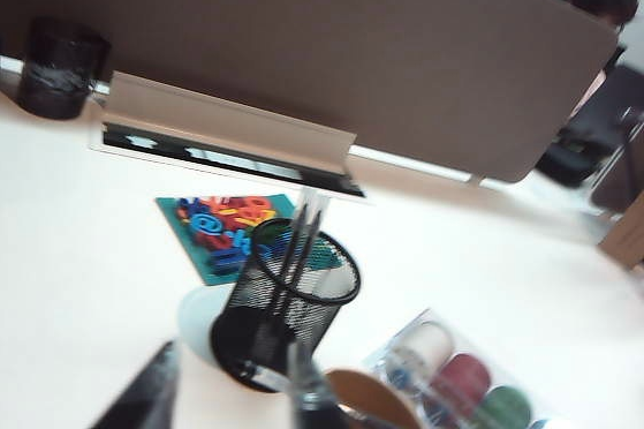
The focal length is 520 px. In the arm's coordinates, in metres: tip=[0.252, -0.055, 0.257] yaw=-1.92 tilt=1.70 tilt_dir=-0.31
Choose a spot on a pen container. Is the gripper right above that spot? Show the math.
Pen container: at (289, 293)
Where the gripper would land: below the picture
Offset right in the picture ≈ 0.056 m
Offset up in the picture ≈ 0.220 m
Picture right, in the arm's axes = (cos(yaw), sin(yaw)) = (cos(-1.92), sin(-1.92)) = (-0.342, -0.940)
Picture up, in the arm's axes = (-sin(yaw), cos(yaw)) = (0.940, -0.342)
Move = offset right * picture right + offset up * picture up = 0.056 * (-0.342, -0.940) + 0.220 * (0.940, -0.342) = (0.188, -0.128) m
Goal = tip + move = (0.252, -0.055) + (0.188, -0.128) = (0.440, -0.183) m
Distance to move = sqrt(0.188^2 + (-0.128)^2) = 0.227 m
Lined up (within 0.02 m)? 0.227 >= 0.02, so no
